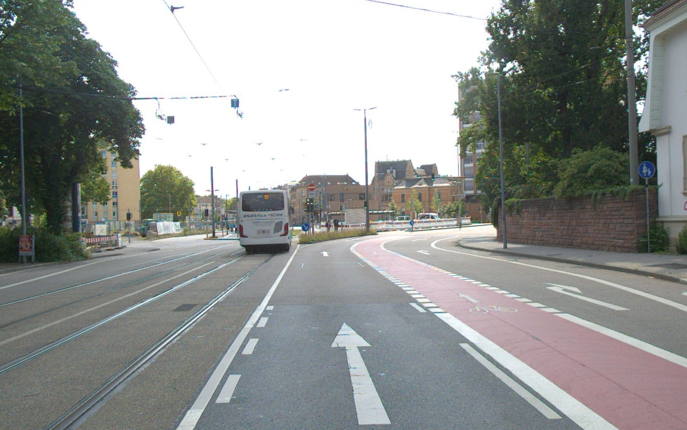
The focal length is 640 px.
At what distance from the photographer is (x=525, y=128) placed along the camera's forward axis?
36.4m

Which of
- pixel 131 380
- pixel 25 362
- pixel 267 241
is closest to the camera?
pixel 131 380

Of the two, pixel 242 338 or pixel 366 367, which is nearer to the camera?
pixel 366 367

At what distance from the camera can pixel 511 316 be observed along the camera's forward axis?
985 cm

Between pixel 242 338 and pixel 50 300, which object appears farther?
pixel 50 300

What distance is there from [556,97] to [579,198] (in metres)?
9.96

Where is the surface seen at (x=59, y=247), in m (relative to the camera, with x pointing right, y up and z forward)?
(-14.09, -1.52, 32.32)

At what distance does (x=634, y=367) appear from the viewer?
6.40 meters

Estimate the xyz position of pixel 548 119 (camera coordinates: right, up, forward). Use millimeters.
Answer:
(11352, 5065, 35383)

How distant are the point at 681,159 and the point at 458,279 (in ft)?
36.9

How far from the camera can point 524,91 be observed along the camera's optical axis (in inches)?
1481

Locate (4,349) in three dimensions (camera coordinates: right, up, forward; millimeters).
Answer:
(-4454, -1684, 8572)

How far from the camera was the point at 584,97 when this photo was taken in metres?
34.8

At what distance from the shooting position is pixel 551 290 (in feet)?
43.3

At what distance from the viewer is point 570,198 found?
97.6ft

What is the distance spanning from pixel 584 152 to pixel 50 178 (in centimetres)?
2647

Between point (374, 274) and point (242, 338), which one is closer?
point (242, 338)

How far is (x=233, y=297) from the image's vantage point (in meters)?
13.7

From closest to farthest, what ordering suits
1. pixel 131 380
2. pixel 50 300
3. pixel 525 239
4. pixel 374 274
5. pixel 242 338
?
pixel 131 380 → pixel 242 338 → pixel 50 300 → pixel 374 274 → pixel 525 239

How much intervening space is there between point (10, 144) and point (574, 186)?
2722cm

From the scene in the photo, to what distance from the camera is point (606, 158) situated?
28740 millimetres

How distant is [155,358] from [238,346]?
1039 mm

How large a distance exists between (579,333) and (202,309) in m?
6.67
